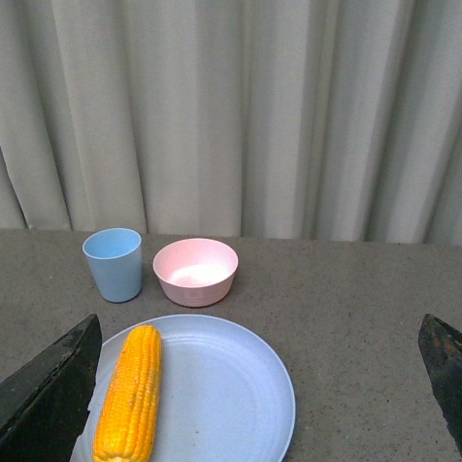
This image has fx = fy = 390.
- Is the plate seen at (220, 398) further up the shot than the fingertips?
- No.
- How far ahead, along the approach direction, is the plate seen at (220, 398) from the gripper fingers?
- 0.183 meters.
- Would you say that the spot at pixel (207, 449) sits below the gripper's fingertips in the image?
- Yes.
